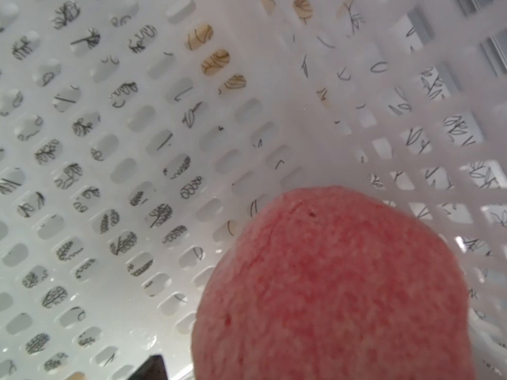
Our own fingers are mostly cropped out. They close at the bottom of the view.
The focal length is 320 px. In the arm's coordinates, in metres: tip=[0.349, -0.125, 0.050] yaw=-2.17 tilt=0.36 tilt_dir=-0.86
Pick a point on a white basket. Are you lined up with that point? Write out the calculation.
White basket: at (32, 103)
Where the gripper would land: (286, 315)
Error right in the image ≈ -0.088 m
Error up in the image ≈ 0.077 m
Image right, in the arm's axes = (cos(yaw), sin(yaw)) = (cos(-2.17), sin(-2.17)) = (-0.564, -0.826)
Image up, in the arm's axes = (-sin(yaw), cos(yaw)) = (0.826, -0.564)
Move = error right × image right + error up × image up = -0.088 × (-0.564, -0.826) + 0.077 × (0.826, -0.564) = (0.113, 0.029) m
Target = tip + move = (0.349, -0.125) + (0.113, 0.029) = (0.462, -0.096) m
Distance to move = √(0.113² + 0.029²) = 0.117 m
Lined up (within 0.02 m)? 0.117 ≥ 0.02, so no
